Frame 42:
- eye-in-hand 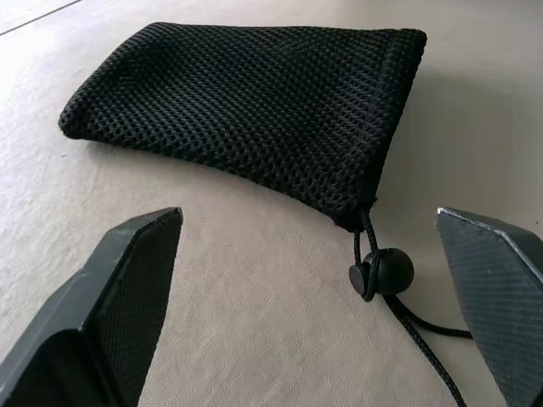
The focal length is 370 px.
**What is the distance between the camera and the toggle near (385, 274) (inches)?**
About 4.6 inches.

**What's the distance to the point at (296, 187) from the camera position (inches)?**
About 5.7 inches.

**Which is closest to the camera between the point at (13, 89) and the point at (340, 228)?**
The point at (340, 228).

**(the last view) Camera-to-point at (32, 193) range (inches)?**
About 6.7 inches.

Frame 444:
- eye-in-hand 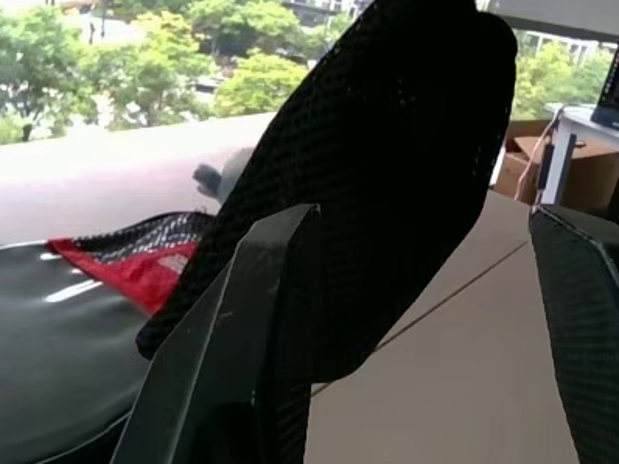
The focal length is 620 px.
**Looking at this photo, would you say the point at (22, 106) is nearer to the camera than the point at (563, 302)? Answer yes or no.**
No.

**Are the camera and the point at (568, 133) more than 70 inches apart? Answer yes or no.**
No.

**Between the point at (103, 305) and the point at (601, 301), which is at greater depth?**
The point at (103, 305).

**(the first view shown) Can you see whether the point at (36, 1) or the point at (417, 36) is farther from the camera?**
The point at (36, 1).

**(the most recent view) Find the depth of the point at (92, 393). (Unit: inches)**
About 11.5 inches.

